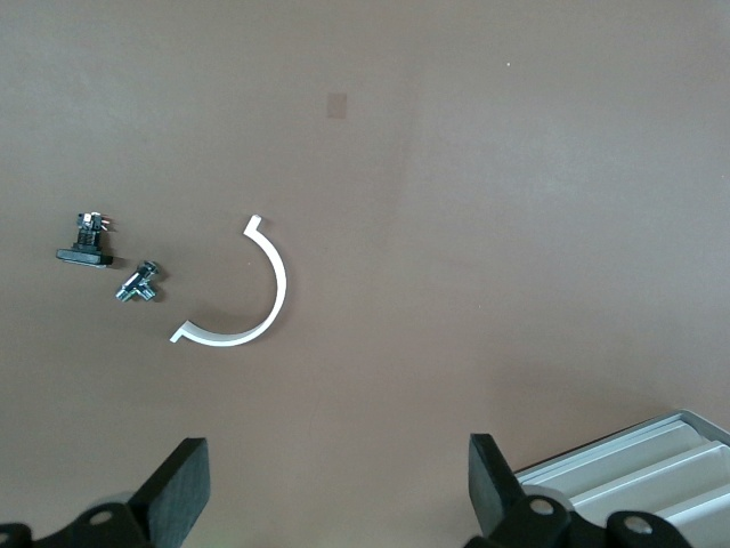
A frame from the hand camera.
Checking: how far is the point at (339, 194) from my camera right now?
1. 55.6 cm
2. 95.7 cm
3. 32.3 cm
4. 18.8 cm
1
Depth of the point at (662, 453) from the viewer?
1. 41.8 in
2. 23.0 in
2
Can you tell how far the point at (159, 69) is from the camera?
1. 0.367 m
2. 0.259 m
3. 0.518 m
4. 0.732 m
3
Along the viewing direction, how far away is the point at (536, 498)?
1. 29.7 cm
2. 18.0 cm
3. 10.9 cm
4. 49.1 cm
3
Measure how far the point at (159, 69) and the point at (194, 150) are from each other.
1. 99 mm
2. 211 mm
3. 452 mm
1
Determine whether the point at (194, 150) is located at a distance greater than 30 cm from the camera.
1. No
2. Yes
2
